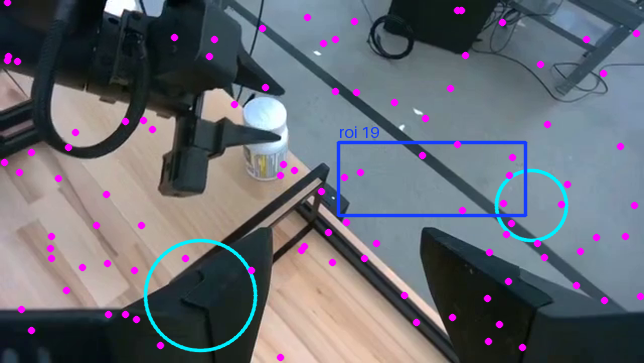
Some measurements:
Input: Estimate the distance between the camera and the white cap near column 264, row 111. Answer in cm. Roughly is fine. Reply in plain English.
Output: Its depth is about 33 centimeters.
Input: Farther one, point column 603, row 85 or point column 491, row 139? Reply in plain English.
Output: Point column 603, row 85 is the more distant one.
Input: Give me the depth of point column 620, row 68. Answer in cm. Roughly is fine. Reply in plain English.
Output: Depth: 242 centimeters.
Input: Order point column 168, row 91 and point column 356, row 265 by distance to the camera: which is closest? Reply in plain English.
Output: Closer: point column 168, row 91
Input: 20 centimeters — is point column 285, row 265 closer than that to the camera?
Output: no
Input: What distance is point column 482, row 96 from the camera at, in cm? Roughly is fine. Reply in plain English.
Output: 205 centimeters, roughly.
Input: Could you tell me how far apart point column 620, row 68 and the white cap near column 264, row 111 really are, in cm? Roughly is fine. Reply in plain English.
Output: It comes to 320 centimeters.
